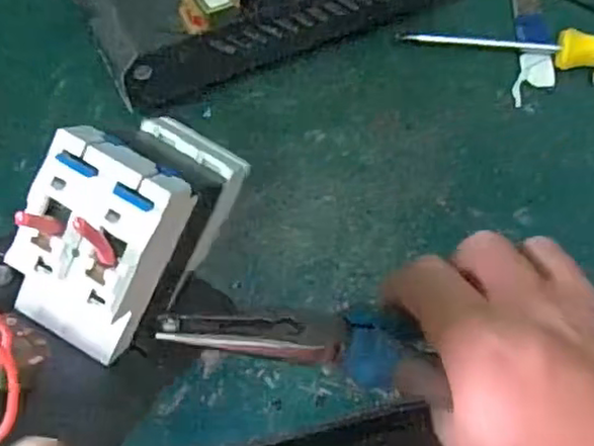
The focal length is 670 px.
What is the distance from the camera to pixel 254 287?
0.344 m

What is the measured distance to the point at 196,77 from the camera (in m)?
0.412

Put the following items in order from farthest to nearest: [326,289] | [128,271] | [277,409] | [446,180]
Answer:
[446,180] > [326,289] > [277,409] > [128,271]

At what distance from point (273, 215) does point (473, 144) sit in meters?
0.125

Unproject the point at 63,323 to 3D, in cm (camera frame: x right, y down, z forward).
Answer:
(-7.3, 3.1, 20.4)

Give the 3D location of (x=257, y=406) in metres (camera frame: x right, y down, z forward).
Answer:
(-0.019, 0.086, 0.310)

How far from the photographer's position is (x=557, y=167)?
38.7cm

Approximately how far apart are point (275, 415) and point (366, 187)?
0.139 metres

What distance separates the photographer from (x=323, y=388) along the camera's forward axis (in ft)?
1.029

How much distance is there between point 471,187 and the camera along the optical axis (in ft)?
1.242

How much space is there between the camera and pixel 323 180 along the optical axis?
381mm

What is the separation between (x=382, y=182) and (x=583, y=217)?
0.110 m

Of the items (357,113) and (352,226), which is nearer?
(352,226)

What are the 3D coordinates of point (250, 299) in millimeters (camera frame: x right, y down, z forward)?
(-24, 39, 340)

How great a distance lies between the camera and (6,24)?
446mm

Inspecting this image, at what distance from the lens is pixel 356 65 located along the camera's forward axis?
42.9 centimetres

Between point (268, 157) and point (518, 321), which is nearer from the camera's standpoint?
point (518, 321)

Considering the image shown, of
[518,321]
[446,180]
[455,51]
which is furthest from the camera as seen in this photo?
[455,51]

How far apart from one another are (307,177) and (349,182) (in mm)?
24

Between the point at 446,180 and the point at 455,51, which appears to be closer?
the point at 446,180

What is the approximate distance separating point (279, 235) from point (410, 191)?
78 millimetres

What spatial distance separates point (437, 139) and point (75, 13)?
249 mm

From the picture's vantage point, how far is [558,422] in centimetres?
18.7
